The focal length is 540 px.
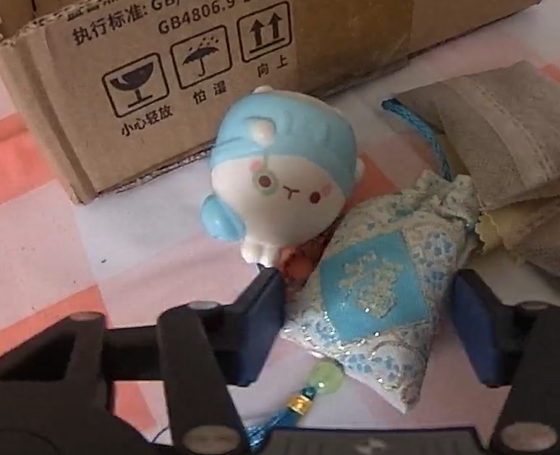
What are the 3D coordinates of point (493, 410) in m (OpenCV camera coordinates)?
(0.059, 0.055, 0.141)

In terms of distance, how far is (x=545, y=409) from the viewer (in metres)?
0.063

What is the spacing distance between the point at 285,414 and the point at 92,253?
0.091 meters

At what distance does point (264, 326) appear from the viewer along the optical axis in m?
0.125

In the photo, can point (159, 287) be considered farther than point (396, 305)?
Yes

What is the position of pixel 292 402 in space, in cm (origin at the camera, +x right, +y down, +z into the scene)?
(0.2, 5.0, 15.0)

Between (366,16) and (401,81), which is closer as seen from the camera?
(366,16)

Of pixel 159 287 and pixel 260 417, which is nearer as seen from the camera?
pixel 260 417

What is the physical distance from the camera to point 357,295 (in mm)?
148

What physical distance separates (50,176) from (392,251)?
144 millimetres

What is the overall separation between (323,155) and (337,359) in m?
0.059

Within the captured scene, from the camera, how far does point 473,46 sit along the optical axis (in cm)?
23.5

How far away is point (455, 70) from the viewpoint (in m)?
0.227

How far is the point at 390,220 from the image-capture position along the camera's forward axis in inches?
6.28

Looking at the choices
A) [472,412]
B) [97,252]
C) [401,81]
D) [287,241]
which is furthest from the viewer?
[401,81]

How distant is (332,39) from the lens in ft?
0.642

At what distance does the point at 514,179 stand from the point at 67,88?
0.463ft

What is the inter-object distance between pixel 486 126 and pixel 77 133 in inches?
5.36

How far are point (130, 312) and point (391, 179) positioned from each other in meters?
0.104

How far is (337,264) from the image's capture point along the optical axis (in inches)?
6.12

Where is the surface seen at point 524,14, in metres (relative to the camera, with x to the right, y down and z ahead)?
(0.128, -0.111, 0.247)

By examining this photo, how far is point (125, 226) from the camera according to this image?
195 mm

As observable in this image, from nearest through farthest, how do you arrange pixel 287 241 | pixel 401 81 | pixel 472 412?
pixel 472 412, pixel 287 241, pixel 401 81
